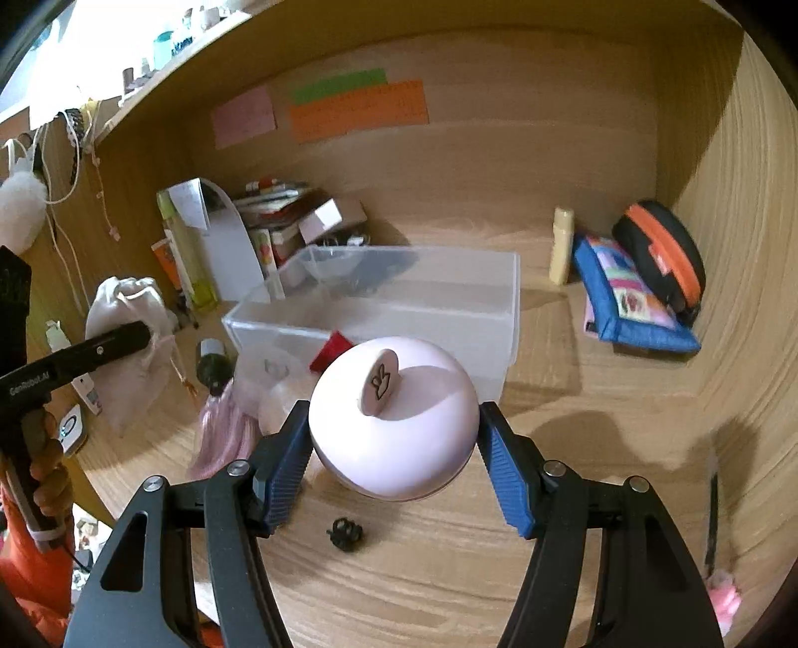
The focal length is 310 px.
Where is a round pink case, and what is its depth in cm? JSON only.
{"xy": [394, 419], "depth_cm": 9.1}
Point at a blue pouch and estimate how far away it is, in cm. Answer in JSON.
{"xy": [634, 299], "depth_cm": 22.6}
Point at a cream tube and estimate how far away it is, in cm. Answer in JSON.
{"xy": [561, 247], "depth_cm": 33.1}
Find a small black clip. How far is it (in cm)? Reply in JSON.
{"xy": [345, 535], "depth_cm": 16.1}
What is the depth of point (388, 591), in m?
0.138
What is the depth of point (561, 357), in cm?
27.1
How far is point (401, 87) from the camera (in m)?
0.309
